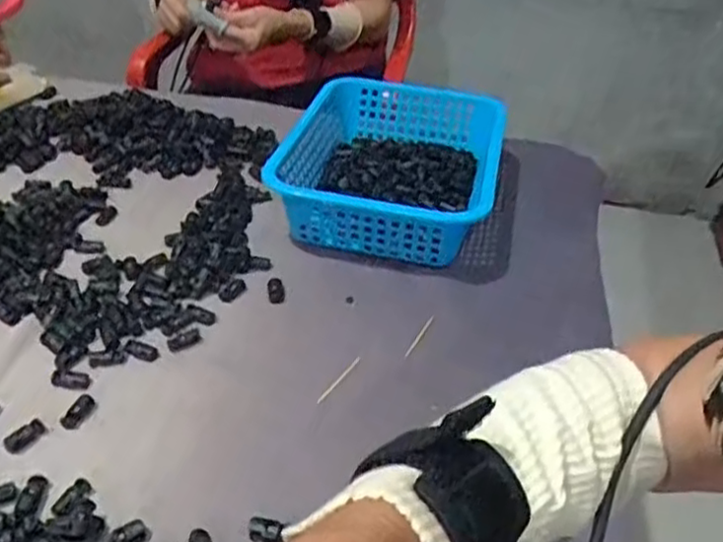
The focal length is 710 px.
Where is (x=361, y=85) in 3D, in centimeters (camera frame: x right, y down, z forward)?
(0.0, -23.1, 87.9)

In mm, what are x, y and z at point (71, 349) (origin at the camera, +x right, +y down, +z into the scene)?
(-235, 63, 573)

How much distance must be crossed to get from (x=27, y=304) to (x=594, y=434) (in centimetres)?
50.1

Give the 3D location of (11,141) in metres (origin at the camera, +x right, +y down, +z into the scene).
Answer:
(-0.415, -0.154, 0.840)

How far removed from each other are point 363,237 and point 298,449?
242 mm

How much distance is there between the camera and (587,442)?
0.272 meters

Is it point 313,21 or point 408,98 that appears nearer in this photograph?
point 408,98

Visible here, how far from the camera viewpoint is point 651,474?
291mm

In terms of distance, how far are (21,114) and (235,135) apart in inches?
10.91

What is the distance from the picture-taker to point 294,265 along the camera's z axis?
2.264ft

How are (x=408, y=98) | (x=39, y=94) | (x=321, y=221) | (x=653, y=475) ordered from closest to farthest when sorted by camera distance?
(x=653, y=475)
(x=321, y=221)
(x=408, y=98)
(x=39, y=94)

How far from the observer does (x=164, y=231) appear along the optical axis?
0.716 m

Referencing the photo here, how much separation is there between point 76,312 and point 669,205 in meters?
1.677

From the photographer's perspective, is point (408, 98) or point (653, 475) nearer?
point (653, 475)

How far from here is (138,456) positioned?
0.492 meters

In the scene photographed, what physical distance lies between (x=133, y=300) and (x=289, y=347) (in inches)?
5.87

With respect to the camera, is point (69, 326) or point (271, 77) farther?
point (271, 77)

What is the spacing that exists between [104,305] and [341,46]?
0.695 meters

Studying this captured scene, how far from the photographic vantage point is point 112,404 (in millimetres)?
534

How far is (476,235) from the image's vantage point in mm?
707

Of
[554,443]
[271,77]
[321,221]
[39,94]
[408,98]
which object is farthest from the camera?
[271,77]

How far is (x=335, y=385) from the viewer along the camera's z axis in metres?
0.563

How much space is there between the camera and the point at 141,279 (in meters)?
0.650
